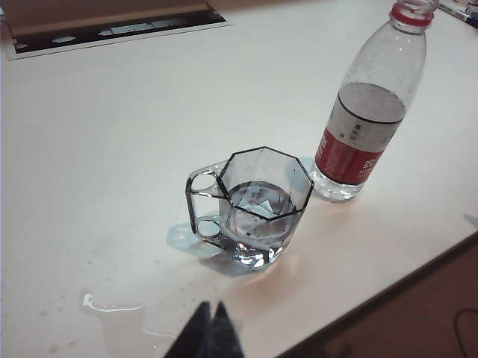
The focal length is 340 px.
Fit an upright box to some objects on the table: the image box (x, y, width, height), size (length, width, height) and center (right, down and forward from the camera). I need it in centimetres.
- clear glass mug: [186, 147, 128, 121], [10.1, 7.6, 10.1], [0.8, 2.9, 33.2] cm

